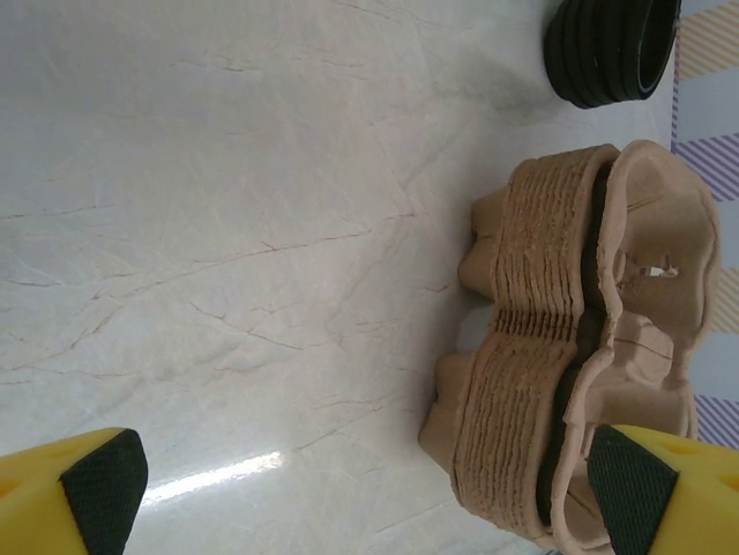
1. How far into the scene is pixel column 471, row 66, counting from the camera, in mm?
The camera is 303 mm from pixel column 471, row 66.
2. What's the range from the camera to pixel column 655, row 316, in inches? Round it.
I'd say 10 in.
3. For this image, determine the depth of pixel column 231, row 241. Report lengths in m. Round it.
0.20 m, roughly.
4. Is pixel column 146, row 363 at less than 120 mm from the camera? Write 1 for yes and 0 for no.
0
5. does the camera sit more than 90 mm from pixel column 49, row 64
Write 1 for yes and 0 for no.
1
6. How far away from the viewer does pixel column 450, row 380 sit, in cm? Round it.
Estimated at 27 cm.
